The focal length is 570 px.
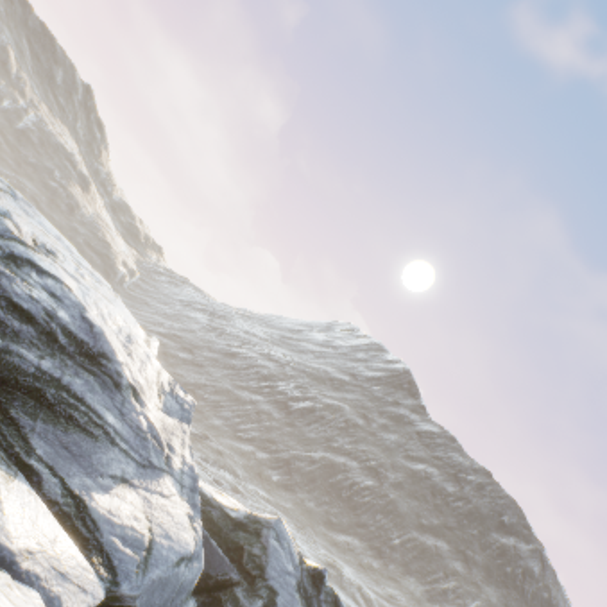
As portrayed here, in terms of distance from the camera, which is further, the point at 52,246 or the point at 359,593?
the point at 359,593

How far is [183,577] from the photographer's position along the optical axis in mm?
14665

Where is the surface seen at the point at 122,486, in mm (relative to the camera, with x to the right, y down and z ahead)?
(-4812, 4868, 14117)

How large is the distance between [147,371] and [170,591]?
7172 millimetres

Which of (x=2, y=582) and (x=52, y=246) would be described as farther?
(x=52, y=246)

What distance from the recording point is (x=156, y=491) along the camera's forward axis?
50.5 ft

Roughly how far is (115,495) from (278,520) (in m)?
10.1

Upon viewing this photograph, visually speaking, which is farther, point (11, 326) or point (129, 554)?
point (11, 326)

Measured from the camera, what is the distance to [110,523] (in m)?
12.6

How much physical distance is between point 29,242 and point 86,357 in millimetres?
4267

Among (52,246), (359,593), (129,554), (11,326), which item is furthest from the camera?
(359,593)

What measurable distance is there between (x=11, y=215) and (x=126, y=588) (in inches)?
452

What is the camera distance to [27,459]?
11.9 metres

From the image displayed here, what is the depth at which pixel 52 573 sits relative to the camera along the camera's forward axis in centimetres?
945

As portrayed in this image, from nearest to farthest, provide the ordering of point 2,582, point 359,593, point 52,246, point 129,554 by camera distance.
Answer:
point 2,582
point 129,554
point 52,246
point 359,593

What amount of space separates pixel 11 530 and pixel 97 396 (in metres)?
5.91

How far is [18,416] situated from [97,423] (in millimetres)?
2455

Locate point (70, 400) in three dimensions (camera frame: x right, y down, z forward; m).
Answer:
(-6.09, 2.53, 13.96)

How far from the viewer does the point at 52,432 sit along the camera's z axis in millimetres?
13140

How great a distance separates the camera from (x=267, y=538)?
21.2 metres

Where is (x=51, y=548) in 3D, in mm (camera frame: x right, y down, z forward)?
(-4895, 4764, 9934)

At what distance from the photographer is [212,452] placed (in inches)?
2895

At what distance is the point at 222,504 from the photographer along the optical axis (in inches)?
918
